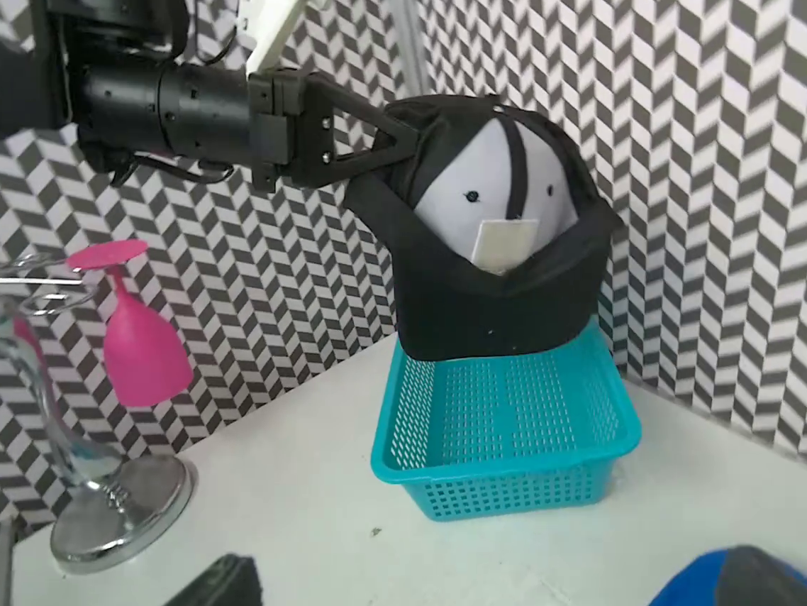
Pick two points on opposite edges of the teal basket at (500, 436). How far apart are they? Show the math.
True span ≈ 26.3 cm
Edge pixels: (375, 439), (632, 407)
Apparent span = √((632 − 375)² + (439 − 407)²) = 259 px
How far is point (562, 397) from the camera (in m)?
0.629
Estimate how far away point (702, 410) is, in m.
0.587
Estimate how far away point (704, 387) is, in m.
0.574
